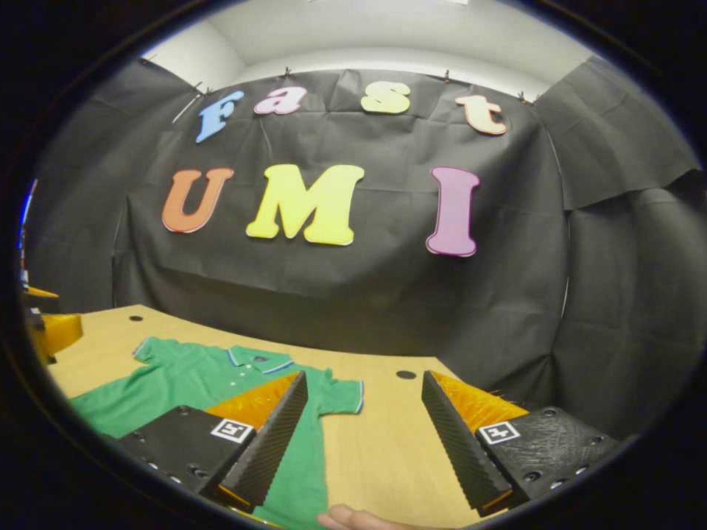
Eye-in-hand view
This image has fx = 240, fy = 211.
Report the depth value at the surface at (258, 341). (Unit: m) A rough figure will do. It's roughly 0.67m from the lens.
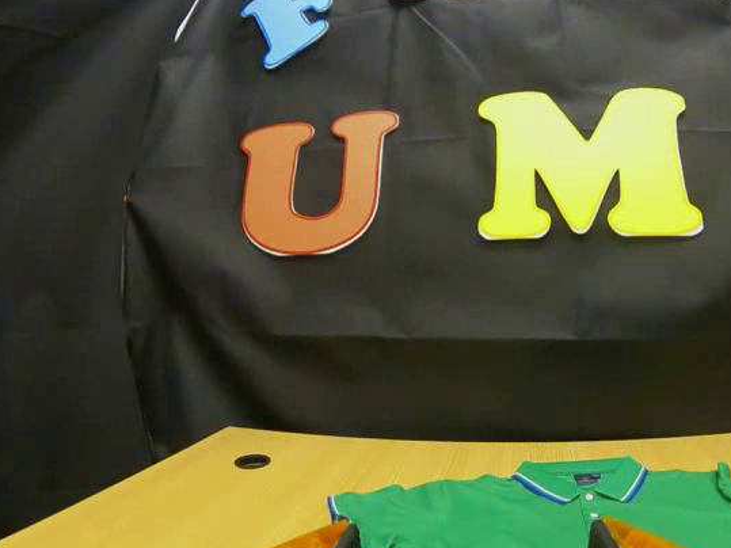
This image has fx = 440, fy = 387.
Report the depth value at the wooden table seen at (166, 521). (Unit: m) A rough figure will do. It's roughly 0.41m from the lens.
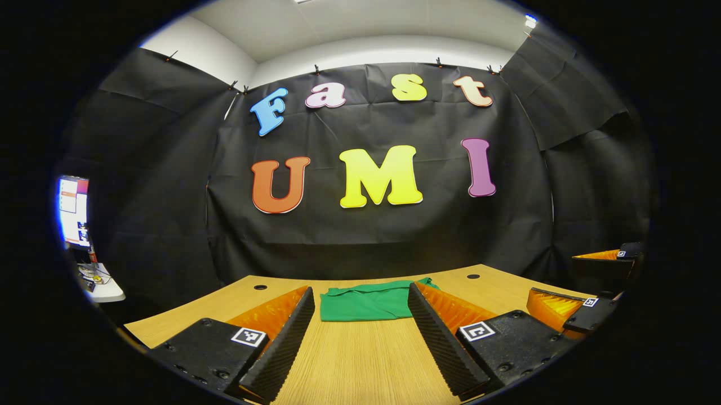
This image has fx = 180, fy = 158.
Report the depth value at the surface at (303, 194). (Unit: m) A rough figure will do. It's roughly 0.76m from the lens.
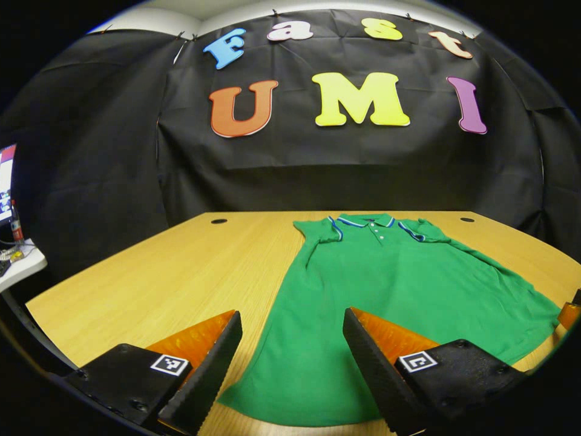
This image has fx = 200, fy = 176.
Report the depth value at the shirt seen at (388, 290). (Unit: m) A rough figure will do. It's roughly 0.22m from the lens.
